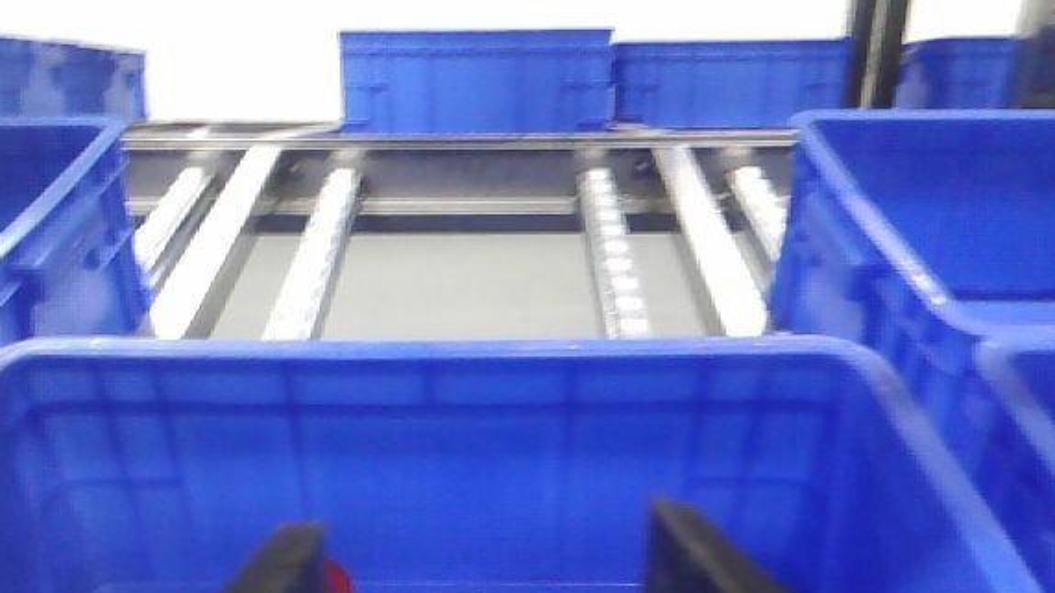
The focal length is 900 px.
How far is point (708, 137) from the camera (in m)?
1.018
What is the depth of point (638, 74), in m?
1.540
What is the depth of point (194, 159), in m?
1.019
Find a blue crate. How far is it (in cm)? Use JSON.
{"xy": [460, 80], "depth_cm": 128.1}
